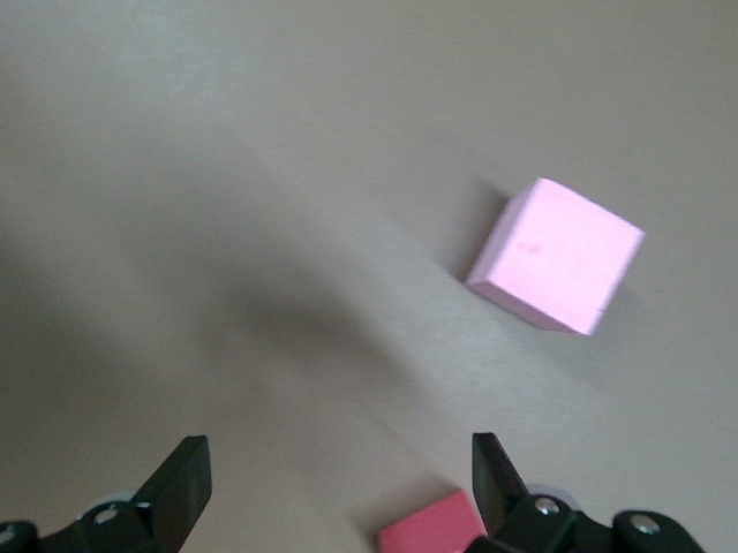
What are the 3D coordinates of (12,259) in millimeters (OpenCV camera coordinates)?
(-237, -12, 291)

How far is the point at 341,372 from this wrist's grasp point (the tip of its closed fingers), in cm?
12.2

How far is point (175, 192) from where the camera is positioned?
0.292 m

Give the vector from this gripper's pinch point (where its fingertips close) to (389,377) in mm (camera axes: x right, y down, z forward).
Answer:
(22, 3, 121)

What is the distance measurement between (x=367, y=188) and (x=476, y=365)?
0.441 feet

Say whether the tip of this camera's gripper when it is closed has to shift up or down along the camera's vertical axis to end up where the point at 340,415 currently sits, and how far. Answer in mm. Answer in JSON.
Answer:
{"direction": "down", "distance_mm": 28}

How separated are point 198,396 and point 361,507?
0.411 ft

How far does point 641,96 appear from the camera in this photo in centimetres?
29.2

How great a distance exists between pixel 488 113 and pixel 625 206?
10.8 centimetres

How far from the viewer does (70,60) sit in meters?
0.298

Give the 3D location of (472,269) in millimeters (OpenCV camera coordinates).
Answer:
(65, -6, 288)

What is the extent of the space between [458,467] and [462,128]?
0.717ft

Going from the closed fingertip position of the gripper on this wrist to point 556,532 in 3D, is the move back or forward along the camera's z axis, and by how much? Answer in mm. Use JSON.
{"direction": "back", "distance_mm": 69}

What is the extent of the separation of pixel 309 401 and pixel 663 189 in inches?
10.54

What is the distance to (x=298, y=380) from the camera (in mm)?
285

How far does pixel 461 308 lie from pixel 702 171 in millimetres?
182

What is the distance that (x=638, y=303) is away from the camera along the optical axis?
0.285m

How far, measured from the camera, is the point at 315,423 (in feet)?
0.932

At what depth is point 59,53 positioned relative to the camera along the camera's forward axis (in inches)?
11.73

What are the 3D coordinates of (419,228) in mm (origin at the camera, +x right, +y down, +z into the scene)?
(31, -32, 289)

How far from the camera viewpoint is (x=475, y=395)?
28.4 cm

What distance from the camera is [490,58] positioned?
0.295 metres
